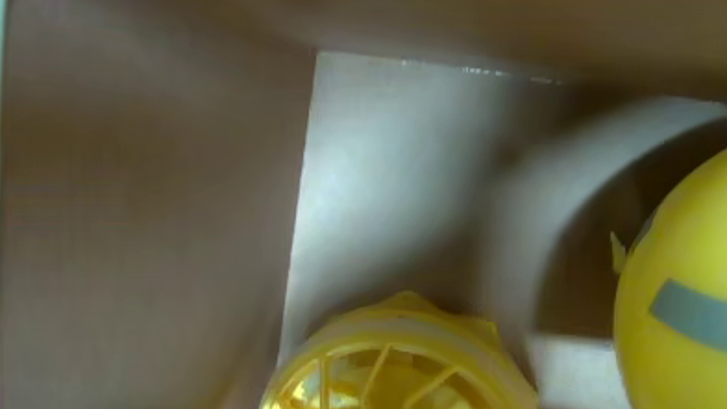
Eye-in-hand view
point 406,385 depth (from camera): 10.3 centimetres
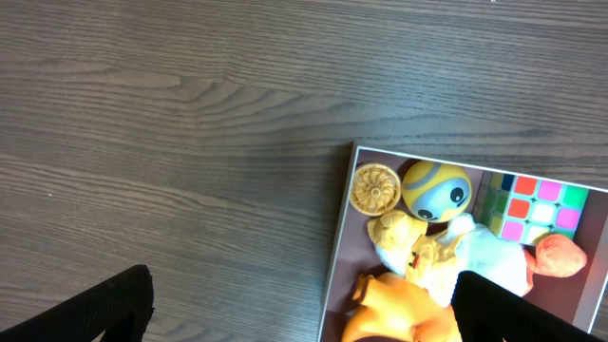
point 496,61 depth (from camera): 29.0 centimetres
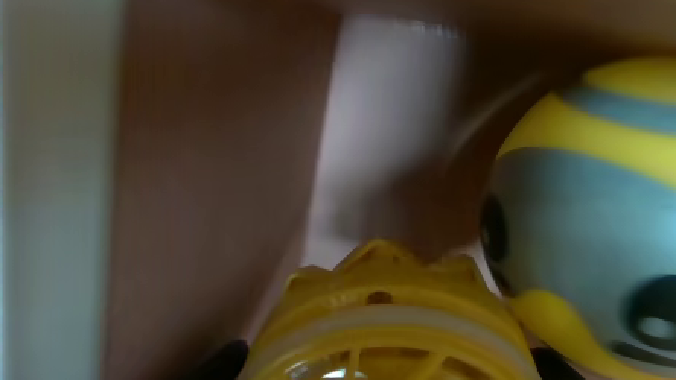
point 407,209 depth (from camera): 12.8 centimetres
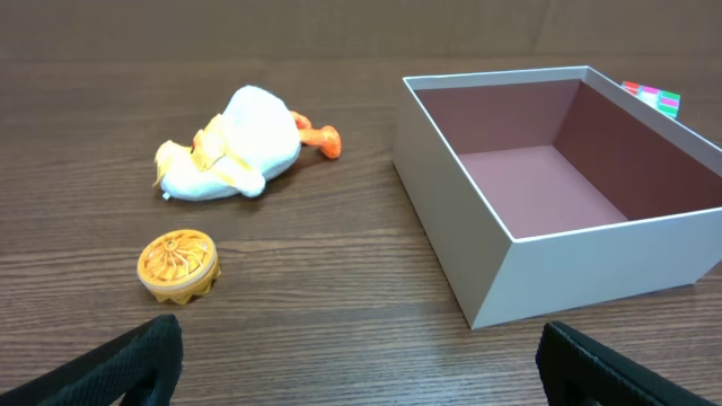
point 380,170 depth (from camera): 37.0 centimetres
